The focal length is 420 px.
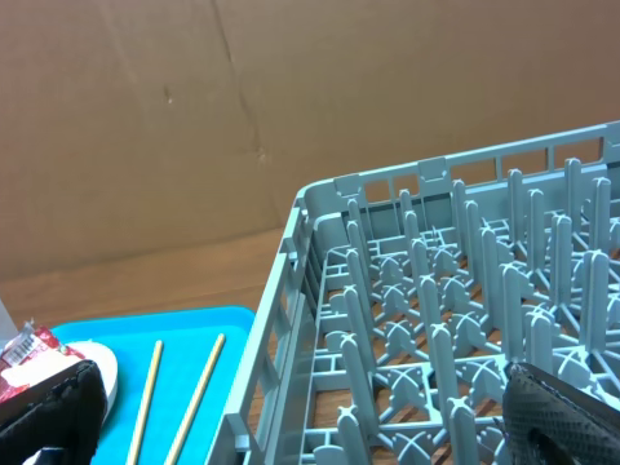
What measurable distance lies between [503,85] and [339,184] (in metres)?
0.254

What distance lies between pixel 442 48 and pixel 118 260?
591mm

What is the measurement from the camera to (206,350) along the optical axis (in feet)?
1.369

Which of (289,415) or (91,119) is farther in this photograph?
(91,119)

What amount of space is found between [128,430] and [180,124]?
0.404 meters

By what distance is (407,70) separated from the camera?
0.534m

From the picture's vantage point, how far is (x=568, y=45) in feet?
1.661

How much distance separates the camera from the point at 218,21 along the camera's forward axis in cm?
52.6

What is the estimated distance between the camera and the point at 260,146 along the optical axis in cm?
59.5

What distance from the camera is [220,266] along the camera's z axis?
588mm

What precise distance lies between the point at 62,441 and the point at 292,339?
0.239 m

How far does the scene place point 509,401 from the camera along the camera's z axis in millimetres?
94

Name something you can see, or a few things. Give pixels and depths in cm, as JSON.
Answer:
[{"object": "chopsticks", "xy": [200, 386], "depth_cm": 36.3}]

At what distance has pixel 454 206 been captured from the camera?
46.0 cm

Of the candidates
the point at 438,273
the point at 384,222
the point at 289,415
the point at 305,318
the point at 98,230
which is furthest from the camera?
the point at 98,230

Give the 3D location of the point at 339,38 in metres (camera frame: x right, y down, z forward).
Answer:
(0.036, -0.244, 0.524)

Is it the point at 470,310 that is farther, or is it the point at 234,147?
the point at 234,147

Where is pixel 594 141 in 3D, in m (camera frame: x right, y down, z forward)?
(0.291, -0.093, 0.429)
